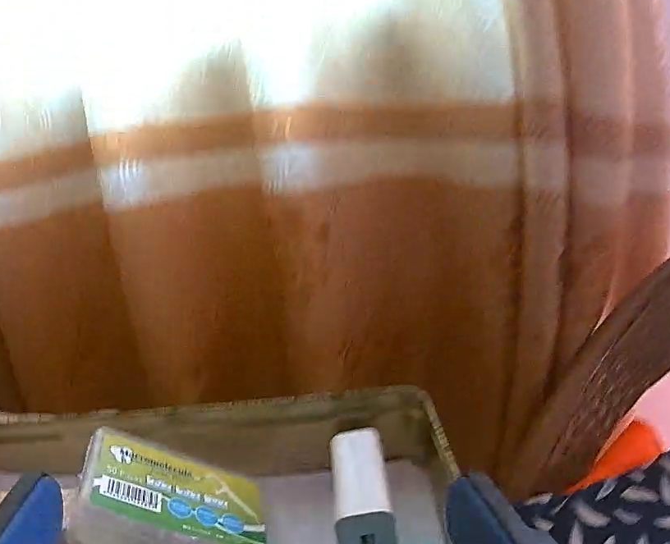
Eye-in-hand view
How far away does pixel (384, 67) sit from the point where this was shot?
roughly 435mm
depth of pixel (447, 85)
roughly 393mm
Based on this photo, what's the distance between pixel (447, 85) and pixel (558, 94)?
roughly 99mm
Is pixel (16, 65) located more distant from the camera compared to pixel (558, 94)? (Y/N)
Y
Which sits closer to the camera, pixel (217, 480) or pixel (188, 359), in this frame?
pixel (217, 480)
